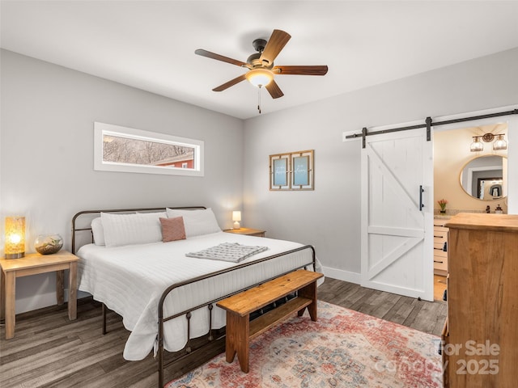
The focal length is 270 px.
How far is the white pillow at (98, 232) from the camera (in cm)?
327.5
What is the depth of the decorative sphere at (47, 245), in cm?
296.9
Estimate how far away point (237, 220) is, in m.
5.082
